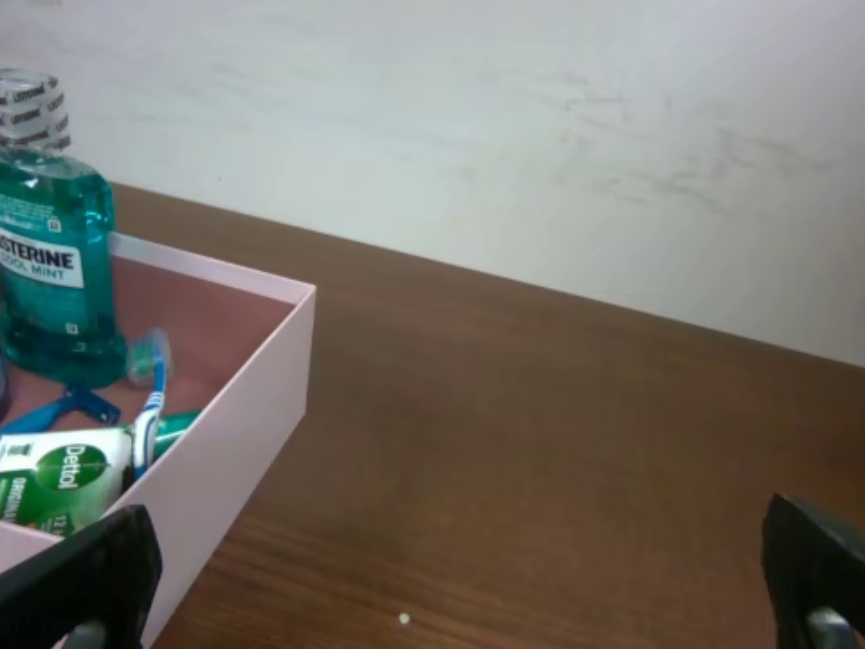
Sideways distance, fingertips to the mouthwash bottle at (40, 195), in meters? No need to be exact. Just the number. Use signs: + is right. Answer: -0.20
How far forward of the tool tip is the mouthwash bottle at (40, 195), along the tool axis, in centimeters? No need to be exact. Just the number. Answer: 22
